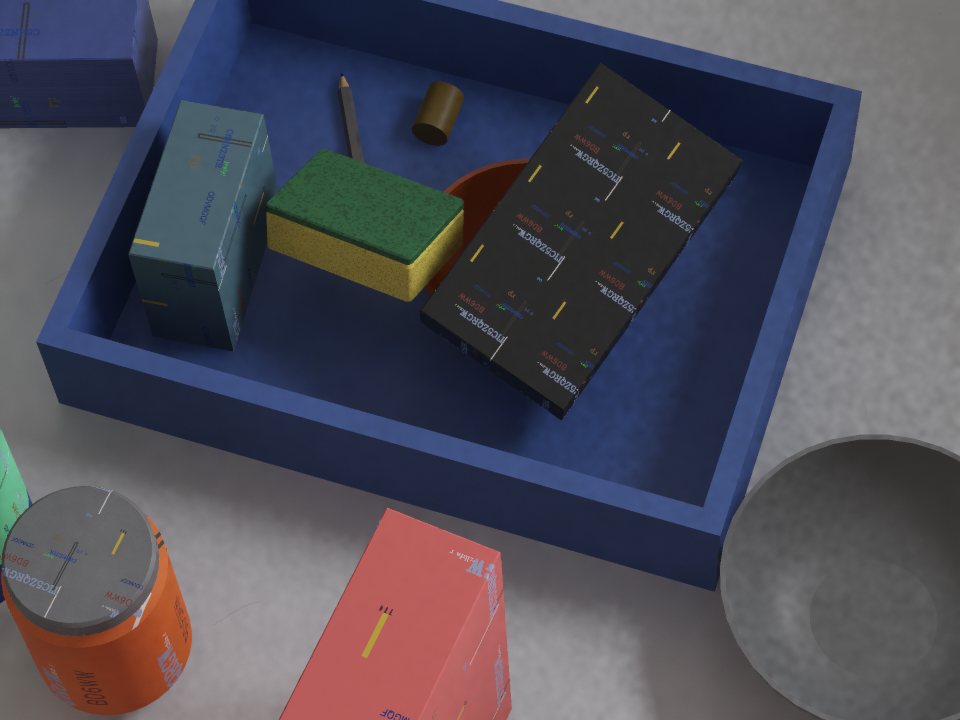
Operator: Distance of the bowl at (x=852, y=579) from the lens?
Robot: 1.51 metres.
Operator: How far from the camera would you say the sponge at (x=365, y=224) is?
Robot: 1.53 metres.
Operator: I'd like the distance from the camera to pixel (x=667, y=650).
Robot: 1.50 metres.
Operator: camera to the jar at (x=96, y=600) distance pls
Robot: 1.39 metres.
Operator: How far from the camera would you say the box at (x=205, y=225) is?
Robot: 1.52 metres.
